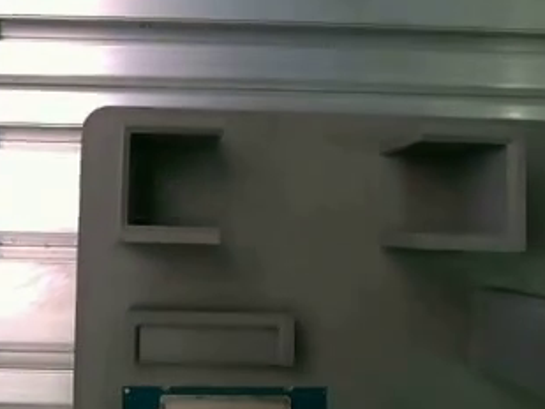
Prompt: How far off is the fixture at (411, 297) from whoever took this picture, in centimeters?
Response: 26.1 cm.

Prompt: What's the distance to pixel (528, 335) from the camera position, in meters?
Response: 0.230 m.

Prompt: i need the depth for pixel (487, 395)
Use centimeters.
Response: 26.5 cm.

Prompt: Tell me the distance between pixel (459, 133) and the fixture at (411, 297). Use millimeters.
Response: 66 mm.

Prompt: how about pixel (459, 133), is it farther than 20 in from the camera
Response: No.

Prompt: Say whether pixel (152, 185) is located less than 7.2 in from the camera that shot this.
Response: No.

